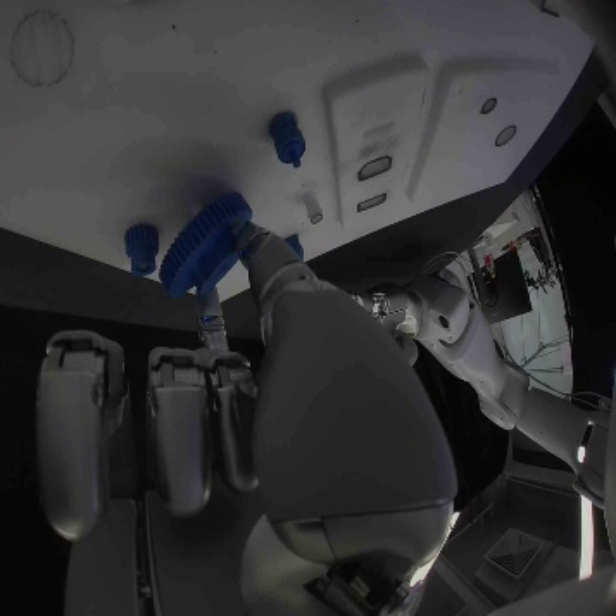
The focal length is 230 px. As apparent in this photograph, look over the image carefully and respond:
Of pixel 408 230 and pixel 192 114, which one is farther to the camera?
pixel 408 230

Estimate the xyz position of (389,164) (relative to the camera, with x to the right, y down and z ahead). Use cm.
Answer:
(5.6, -7.5, 14.1)

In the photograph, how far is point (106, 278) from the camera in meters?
0.14

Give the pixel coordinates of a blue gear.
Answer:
[207, 233]

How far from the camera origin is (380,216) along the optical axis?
21.0 cm

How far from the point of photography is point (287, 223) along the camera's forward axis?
7.07 inches

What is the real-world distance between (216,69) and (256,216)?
0.310ft

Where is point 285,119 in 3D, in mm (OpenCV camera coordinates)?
(-8, -70, 94)

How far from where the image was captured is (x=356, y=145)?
11.8 centimetres

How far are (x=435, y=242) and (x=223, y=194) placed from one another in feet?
1.18

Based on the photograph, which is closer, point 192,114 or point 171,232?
point 192,114

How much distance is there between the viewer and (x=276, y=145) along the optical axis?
96 mm

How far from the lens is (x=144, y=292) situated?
0.609 feet

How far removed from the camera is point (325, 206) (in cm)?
17.6

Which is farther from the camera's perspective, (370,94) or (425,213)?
(425,213)

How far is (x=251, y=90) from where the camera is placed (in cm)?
7.8

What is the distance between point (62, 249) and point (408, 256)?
1.461 ft

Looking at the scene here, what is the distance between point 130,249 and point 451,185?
26.8cm
